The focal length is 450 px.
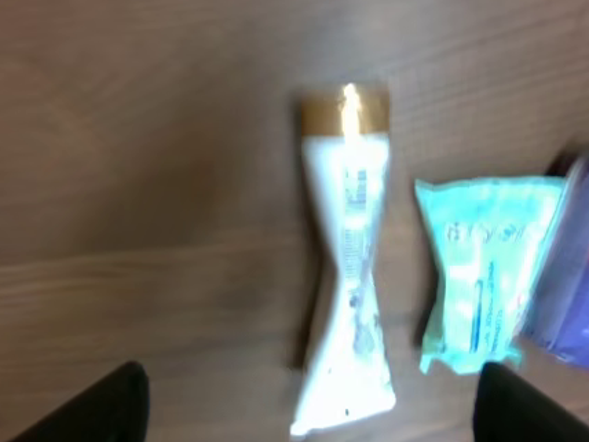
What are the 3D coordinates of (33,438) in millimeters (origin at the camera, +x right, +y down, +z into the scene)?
(-37, 31, 63)

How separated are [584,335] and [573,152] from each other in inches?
4.37

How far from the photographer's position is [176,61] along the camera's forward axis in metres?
0.26

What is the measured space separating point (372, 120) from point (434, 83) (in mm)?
65

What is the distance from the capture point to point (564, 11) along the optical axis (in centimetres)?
25.5

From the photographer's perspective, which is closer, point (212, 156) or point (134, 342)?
point (212, 156)

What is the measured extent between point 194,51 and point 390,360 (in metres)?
0.23

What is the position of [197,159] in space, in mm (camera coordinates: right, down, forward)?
(-59, -38, 276)

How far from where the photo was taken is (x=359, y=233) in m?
0.24

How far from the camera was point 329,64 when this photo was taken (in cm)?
26.3

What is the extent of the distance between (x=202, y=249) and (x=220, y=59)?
0.12 meters

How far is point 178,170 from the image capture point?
277 millimetres

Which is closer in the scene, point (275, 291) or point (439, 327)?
point (439, 327)

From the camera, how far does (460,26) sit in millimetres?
257

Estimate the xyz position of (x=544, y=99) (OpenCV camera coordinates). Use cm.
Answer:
(15.1, -7.3, 26.6)

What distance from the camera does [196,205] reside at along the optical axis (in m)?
0.28

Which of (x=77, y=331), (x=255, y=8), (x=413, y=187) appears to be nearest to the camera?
(x=255, y=8)

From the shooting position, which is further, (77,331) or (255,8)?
(77,331)

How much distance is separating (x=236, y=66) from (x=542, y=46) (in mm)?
180

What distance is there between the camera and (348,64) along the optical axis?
0.26m

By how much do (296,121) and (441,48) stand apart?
94 millimetres

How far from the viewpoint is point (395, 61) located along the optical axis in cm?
26.2

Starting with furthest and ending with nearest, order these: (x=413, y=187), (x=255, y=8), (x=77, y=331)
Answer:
(x=77, y=331) > (x=413, y=187) > (x=255, y=8)
